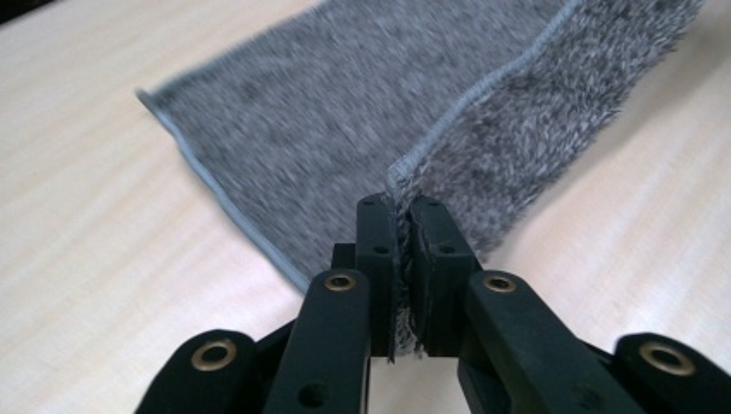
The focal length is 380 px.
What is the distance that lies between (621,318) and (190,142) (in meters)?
0.219

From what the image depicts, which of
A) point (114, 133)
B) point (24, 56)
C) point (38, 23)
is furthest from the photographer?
point (38, 23)

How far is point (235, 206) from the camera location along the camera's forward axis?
7.13 inches

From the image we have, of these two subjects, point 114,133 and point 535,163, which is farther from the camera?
point 114,133

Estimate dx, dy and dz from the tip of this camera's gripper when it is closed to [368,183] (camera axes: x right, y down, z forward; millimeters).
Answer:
(-8, -19, 66)

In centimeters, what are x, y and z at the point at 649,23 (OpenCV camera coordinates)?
(14.2, -9.2, 18.6)

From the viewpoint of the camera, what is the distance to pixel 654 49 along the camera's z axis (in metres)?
0.188

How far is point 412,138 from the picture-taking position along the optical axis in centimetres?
19.2

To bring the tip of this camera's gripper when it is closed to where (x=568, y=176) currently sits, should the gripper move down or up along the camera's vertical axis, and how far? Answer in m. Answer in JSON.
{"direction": "up", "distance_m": 0.022}

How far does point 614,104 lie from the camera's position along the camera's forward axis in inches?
7.22

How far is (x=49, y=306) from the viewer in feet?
0.529

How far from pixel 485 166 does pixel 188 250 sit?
0.448ft

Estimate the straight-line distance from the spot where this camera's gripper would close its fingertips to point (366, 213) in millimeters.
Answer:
17

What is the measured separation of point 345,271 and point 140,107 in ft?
0.704

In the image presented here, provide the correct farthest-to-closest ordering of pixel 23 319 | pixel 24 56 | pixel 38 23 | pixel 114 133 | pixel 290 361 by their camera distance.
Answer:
pixel 38 23 > pixel 24 56 > pixel 114 133 > pixel 23 319 > pixel 290 361

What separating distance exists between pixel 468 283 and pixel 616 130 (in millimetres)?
163

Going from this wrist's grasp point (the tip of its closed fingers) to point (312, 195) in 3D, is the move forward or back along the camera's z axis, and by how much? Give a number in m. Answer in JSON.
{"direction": "forward", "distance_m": 0.066}

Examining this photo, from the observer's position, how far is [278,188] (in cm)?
18.4

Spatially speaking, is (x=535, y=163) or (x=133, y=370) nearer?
(x=133, y=370)

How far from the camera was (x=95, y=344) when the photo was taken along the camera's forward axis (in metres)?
0.151

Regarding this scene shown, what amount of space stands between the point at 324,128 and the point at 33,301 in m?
0.155

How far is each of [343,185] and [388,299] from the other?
10.5cm

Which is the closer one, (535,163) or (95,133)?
(535,163)

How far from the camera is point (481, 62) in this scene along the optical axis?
0.221 meters

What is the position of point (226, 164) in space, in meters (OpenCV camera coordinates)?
(-0.073, -0.022, 0.196)

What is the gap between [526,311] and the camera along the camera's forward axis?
0.212 ft

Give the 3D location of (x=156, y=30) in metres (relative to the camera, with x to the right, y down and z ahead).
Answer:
(-0.155, -0.131, 0.274)
